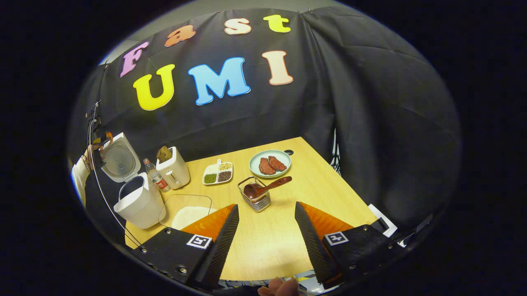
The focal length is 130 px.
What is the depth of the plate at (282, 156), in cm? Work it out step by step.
Physical size ≈ 20.3 cm
Edges: (249, 164), (291, 164)
Apparent size = 291 − 249 = 42 px
Depth = focal length × physical size ÷ apparent size = 130 × 20.3 ÷ 42 = 62.8 cm
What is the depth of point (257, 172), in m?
0.59
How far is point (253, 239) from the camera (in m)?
0.32
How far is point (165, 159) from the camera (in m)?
0.52
